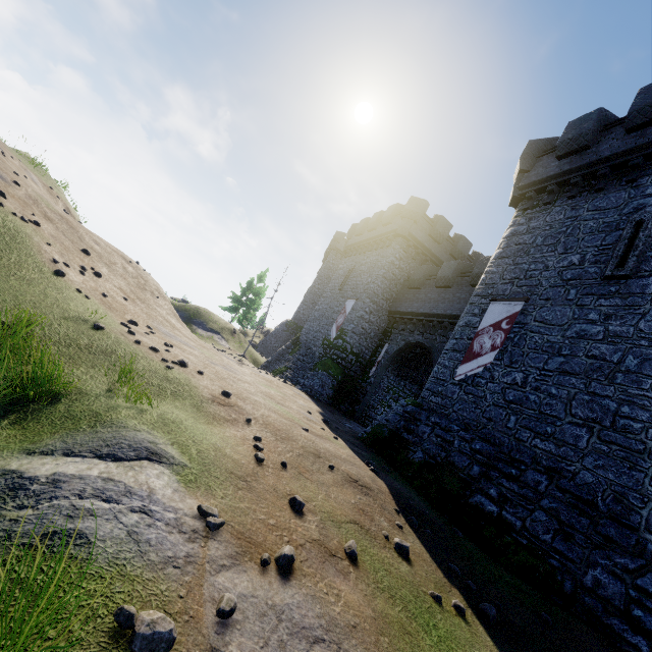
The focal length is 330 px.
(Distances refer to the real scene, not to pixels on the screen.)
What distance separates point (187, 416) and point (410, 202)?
23.9 metres

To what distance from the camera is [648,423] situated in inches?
315

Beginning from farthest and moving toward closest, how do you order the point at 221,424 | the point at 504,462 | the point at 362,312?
the point at 362,312, the point at 504,462, the point at 221,424

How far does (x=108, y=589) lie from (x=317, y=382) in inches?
796

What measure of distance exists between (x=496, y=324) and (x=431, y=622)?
11005mm

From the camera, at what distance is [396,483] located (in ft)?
31.6

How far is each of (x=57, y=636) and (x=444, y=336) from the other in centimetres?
1956

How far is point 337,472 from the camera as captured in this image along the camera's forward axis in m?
7.71

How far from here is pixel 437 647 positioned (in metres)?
4.36

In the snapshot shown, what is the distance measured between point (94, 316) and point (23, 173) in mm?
16172

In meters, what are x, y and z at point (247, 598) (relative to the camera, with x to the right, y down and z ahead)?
(-0.82, 2.85, 3.41)

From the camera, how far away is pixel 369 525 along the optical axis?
6371 mm

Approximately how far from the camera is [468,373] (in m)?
13.2

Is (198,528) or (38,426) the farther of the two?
(38,426)

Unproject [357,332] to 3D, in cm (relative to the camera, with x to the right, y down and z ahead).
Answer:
(236, 50, 2481)

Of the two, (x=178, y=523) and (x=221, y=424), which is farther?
(x=221, y=424)

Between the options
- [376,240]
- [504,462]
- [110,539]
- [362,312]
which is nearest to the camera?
[110,539]

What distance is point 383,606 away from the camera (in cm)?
448

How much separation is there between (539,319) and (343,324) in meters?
15.2

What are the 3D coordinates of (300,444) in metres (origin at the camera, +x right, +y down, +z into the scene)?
(-0.64, 2.92, 8.02)

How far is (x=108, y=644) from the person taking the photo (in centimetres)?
241

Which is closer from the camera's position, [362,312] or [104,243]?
[104,243]

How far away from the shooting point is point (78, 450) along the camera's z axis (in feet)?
13.9
